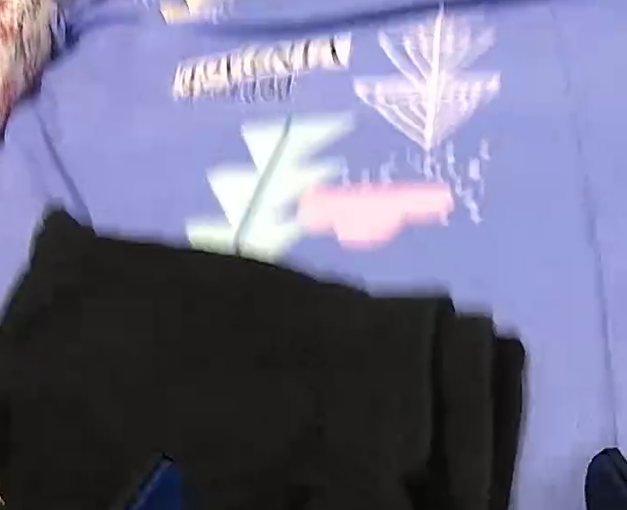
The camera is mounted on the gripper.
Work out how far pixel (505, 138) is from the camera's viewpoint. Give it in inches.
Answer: Depth: 13.2 in.
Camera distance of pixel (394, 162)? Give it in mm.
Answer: Depth: 348 mm.
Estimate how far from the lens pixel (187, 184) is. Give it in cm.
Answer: Roughly 39.1 cm from the viewpoint.
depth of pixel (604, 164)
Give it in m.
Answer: Maybe 0.298 m.
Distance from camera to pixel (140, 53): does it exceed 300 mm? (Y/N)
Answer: Y
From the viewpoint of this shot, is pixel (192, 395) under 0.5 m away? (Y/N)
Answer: Y
